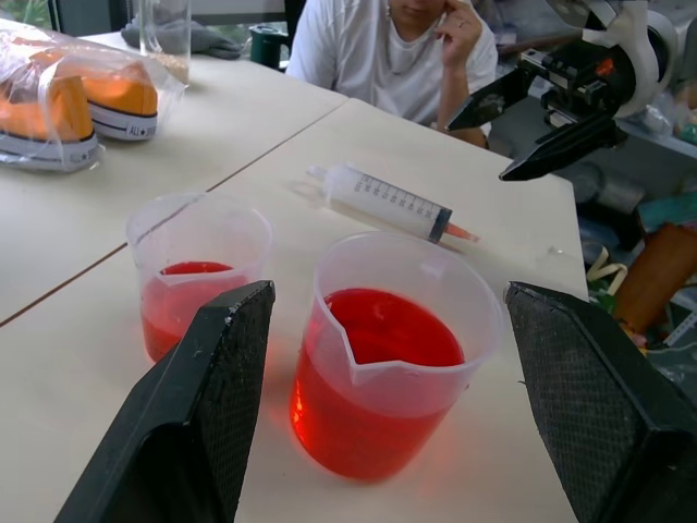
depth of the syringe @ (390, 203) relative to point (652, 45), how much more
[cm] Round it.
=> About 14 centimetres further away.
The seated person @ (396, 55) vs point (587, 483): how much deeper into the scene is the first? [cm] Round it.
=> 87 centimetres farther.
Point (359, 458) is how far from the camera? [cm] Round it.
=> Looks like 22 centimetres.
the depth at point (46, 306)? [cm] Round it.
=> The depth is 27 centimetres.
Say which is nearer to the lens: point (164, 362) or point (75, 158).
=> point (164, 362)
